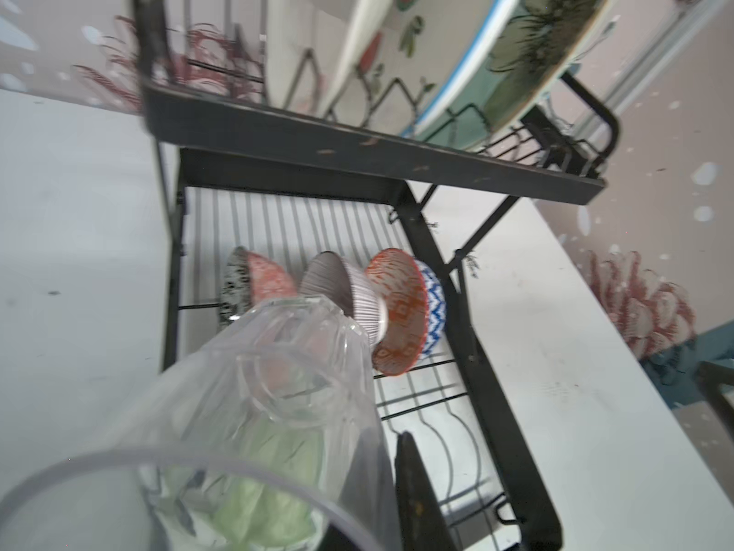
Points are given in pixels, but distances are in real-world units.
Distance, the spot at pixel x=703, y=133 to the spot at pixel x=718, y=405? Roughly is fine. About 54 centimeters.
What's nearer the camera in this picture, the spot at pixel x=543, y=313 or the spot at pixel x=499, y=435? The spot at pixel x=499, y=435.
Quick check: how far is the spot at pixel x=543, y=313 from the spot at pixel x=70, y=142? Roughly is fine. About 68 centimeters.
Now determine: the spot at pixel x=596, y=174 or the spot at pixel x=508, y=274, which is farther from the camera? The spot at pixel x=508, y=274.
